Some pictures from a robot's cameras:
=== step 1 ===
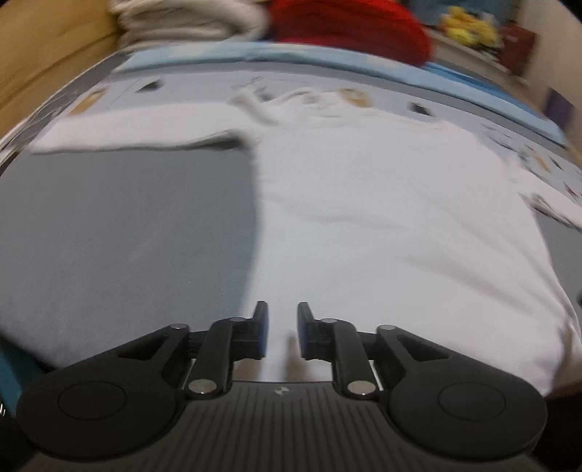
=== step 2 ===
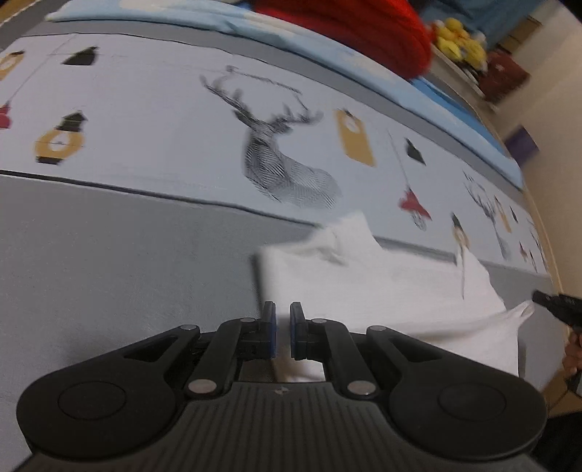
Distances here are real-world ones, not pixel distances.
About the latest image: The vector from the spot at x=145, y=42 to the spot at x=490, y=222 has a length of 0.860 metres.
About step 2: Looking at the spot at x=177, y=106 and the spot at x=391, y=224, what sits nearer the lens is the spot at x=177, y=106.
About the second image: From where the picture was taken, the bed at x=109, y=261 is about 0.191 metres away.
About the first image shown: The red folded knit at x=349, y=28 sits 0.659 metres from the camera.
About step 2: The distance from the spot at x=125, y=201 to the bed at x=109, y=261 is 0.060 metres.
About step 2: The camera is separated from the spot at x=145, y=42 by 0.317 metres.
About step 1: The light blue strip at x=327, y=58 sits 0.612 metres from the camera.
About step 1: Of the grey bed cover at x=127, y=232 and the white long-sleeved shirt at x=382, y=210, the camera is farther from the white long-sleeved shirt.
